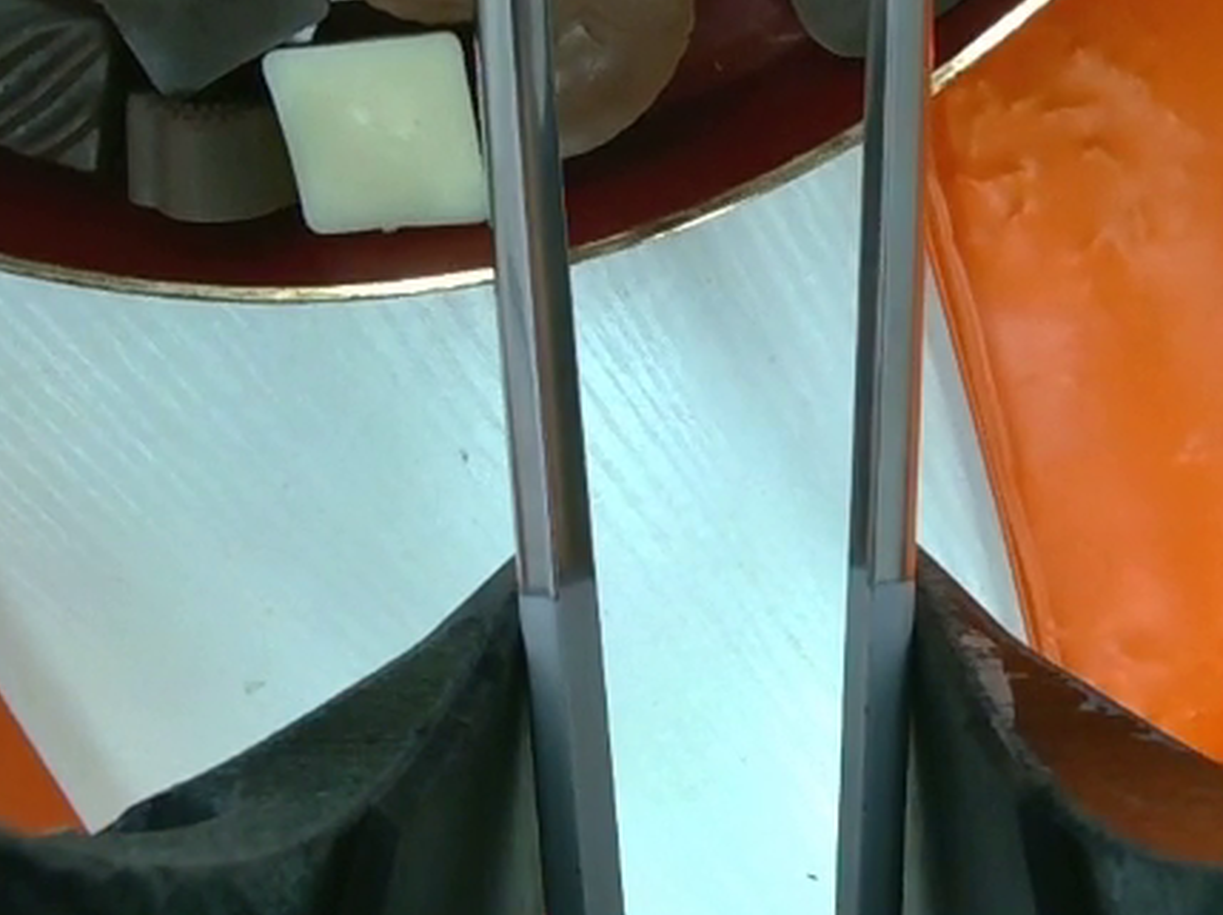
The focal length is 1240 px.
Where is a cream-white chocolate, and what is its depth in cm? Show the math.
Location: (369, 98)
Endpoints: (365, 40), (386, 230)
Span in the image = sqrt((386 - 365)^2 + (230 - 40)^2) = 191 px
True span: about 2.7 cm
Depth = focal length * true span / span in the image = 1240 * 2.7 / 191 = 17.5 cm
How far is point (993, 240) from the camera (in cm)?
20.5
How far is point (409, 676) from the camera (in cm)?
10.0
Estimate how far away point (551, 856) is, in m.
0.111
